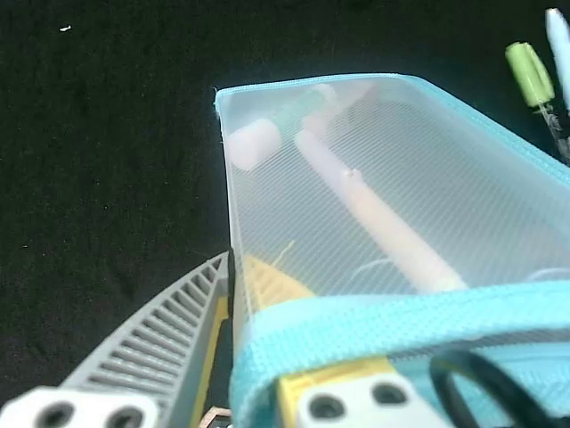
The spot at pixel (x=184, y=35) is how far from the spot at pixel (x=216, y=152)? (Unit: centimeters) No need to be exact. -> About 8 cm
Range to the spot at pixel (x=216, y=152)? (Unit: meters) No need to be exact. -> About 0.28 m
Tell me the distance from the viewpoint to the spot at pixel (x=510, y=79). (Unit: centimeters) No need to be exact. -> About 28 cm
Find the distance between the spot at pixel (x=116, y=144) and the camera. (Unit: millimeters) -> About 280 mm
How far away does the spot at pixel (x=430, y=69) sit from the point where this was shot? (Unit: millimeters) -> About 277 mm
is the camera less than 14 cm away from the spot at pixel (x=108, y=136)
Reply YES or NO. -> NO
